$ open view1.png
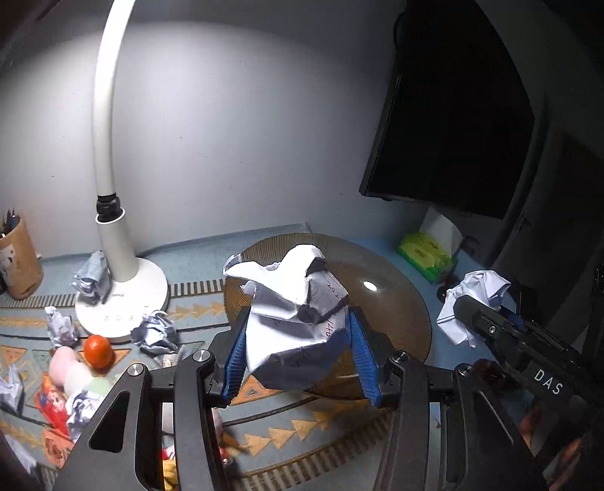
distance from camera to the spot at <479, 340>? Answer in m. 0.114
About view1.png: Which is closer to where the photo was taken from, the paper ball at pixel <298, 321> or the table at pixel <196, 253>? paper ball
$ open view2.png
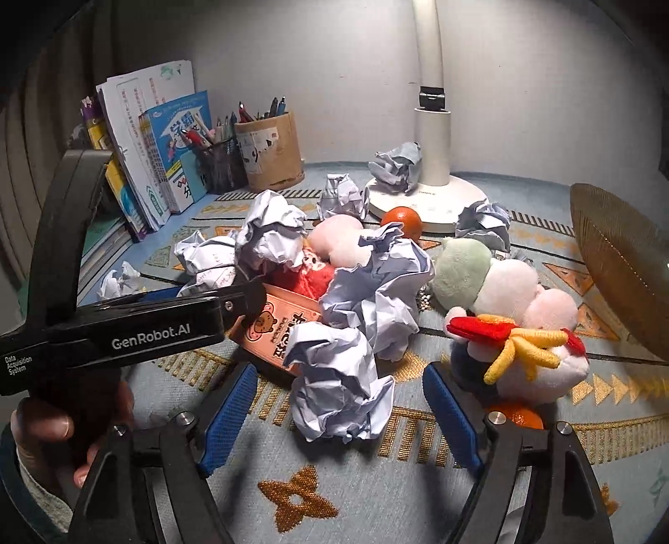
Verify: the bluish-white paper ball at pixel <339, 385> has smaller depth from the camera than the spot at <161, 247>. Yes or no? yes
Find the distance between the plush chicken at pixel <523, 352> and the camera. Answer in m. 0.082
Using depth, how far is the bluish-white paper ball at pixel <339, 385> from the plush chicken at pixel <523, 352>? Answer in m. 0.078
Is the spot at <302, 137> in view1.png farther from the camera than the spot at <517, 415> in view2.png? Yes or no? yes
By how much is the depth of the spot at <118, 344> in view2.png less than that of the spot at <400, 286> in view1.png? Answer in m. 0.265
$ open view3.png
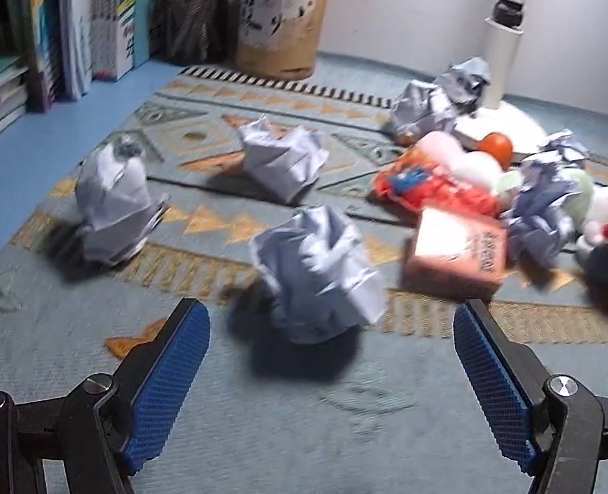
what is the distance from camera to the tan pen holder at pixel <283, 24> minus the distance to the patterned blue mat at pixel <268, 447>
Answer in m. 0.218
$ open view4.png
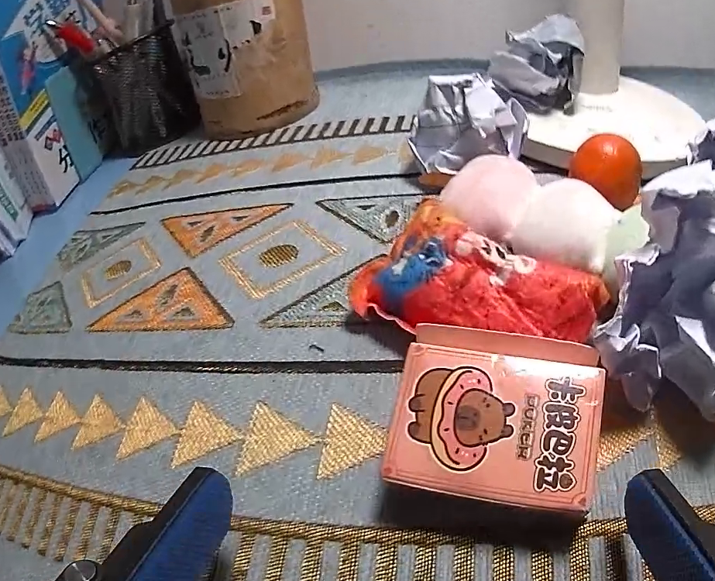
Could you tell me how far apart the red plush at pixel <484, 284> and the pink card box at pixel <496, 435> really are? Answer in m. 0.055
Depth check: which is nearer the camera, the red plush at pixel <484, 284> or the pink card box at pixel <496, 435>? pink card box
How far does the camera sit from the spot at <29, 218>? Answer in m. 0.337
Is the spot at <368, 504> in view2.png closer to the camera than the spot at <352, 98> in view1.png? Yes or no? yes
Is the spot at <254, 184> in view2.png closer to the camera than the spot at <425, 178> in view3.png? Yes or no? no
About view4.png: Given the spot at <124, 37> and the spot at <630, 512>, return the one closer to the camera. spot at <630, 512>
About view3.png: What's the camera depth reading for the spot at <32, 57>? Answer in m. 0.271
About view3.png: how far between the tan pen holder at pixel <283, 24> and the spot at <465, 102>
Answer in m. 0.210
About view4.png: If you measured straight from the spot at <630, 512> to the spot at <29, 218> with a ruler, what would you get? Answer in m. 0.445
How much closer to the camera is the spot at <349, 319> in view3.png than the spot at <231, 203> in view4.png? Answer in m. 0.105
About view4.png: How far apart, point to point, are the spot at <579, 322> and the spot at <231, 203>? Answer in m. 0.205
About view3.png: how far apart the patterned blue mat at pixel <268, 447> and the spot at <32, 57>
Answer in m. 0.365
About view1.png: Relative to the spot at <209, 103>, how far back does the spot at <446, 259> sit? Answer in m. 0.204
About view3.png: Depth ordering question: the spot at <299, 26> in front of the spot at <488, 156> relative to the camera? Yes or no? no
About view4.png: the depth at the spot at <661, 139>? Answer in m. 0.229
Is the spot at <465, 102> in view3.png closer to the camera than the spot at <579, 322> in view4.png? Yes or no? no
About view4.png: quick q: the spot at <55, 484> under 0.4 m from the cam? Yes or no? yes
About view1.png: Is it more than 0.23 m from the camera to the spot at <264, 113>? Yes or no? yes
